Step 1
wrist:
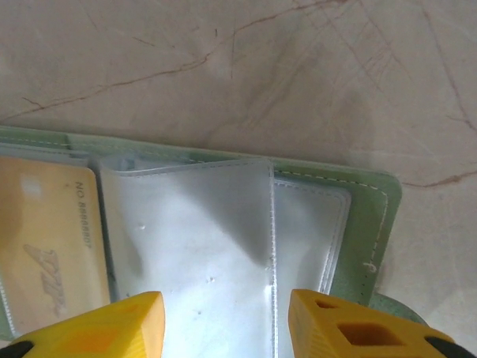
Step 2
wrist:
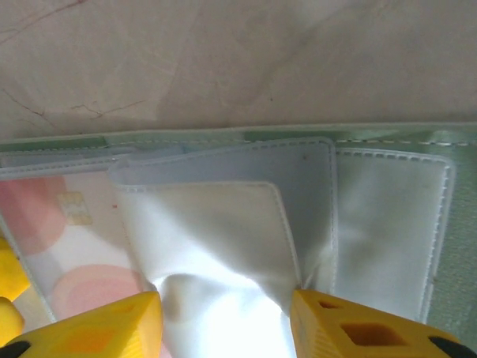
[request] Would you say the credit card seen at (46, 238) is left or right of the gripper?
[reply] left
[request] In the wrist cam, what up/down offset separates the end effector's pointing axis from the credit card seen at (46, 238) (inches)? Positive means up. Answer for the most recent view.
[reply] 0.3
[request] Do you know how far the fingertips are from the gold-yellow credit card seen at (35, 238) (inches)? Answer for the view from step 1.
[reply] 3.2
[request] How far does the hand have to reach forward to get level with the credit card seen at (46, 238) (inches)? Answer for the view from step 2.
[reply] 0.9
